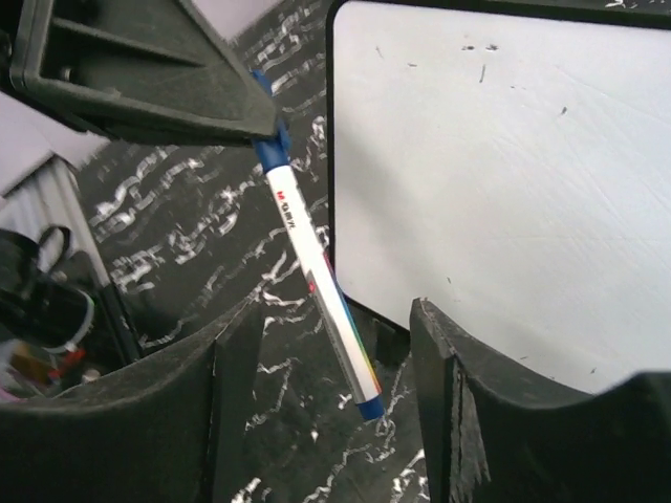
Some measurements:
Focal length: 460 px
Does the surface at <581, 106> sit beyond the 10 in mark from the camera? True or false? false
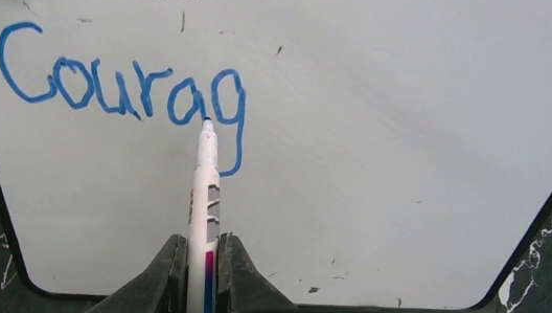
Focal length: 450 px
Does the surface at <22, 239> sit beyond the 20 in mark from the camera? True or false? false
